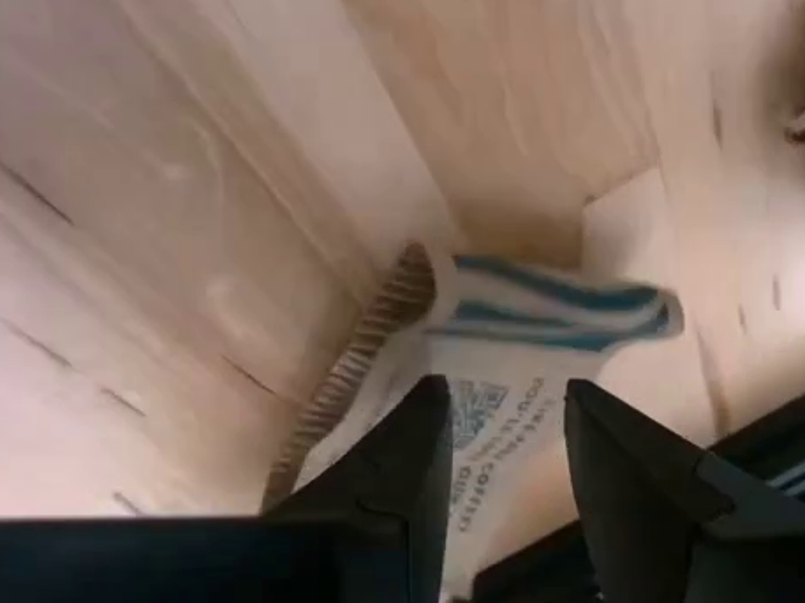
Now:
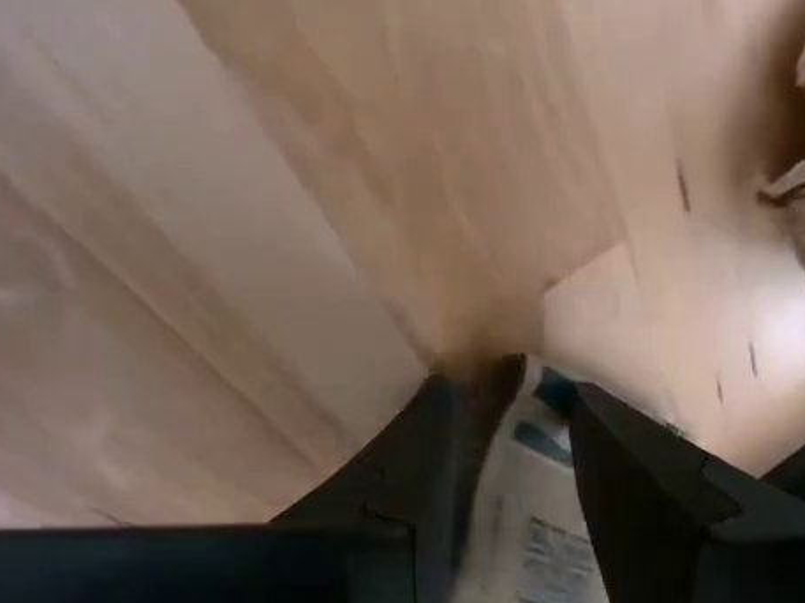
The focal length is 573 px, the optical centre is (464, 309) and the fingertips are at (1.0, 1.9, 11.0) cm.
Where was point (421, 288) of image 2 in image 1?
[480, 192]
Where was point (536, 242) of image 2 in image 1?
[580, 162]
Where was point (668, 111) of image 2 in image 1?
[707, 50]
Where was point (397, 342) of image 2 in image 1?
[456, 237]
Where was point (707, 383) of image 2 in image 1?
[730, 309]
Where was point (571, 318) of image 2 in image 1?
[607, 232]
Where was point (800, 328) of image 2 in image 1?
out of view
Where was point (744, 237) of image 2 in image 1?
[771, 171]
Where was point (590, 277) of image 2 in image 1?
[626, 197]
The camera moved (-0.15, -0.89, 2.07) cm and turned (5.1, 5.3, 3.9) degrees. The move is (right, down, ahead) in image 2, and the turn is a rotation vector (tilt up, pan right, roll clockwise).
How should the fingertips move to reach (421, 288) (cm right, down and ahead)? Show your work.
Same point in image 1: (480, 192)
Lens distortion: small
Without the rotation = (480, 192) rotated by (-5.1, -5.3, -3.9) degrees = (421, 245)
Parallax in y = 245 − 288 = -43 px
Pixels from centre = 245 − 309 = -64 px
Depth = (focal length × move down − pixels from centre × move ahead) ÷ parallax = (573 × (-0.89) − (-64) × 2.07) ÷ (-43) = (-509.97 − (-132.48)) ÷ (-43) = -377.49 ÷ (-43) = 8.8 cm
Right of the camera = (x − centre x) × depth ÷ focal length = (421 − 464) × 8.8 ÷ 573 = -0.7 cm
Down from the camera = (y − centre y) × depth ÷ focal length = (288 − 309) × 8.8 ÷ 573 = -0.3 cm
Offset = (right, down, depth) − fingertips = (-0.7, -0.3, 8.8) − (1.0, 1.9, 11.0) = (-1.7, -2.2, -2.2) cm
Between the fingers? no
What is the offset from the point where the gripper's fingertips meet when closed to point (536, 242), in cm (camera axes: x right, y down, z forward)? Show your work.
Same point in image 1: (580, 162)
Lens distortion: small
Without the rotation = (580, 162) rotated by (-5.1, -5.3, -3.9) degrees = (516, 211)
Parallax in y = 211 − 242 = -31 px
Pixels from centre = 211 − 309 = -98 px
Depth = (focal length × move down − pixels from centre × move ahead) ÷ parallax = (573 × (-0.89) − (-98) × 2.07) ÷ (-31) = (-509.97 − (-202.86)) ÷ (-31) = -307.11 ÷ (-31) = 9.9 cm
Right of the camera = (x − centre x) × depth ÷ focal length = (536 − 464) × 9.9 ÷ 573 = 1.2 cm
Down from the camera = (y − centre y) × depth ÷ focal length = (242 − 309) × 9.9 ÷ 573 = -1.2 cm
Offset = (right, down, depth) − fingertips = (1.2, -1.2, 9.9) − (1.0, 1.9, 11.0) = (0.2, -3.1, -1.1) cm
Between the fingers? no
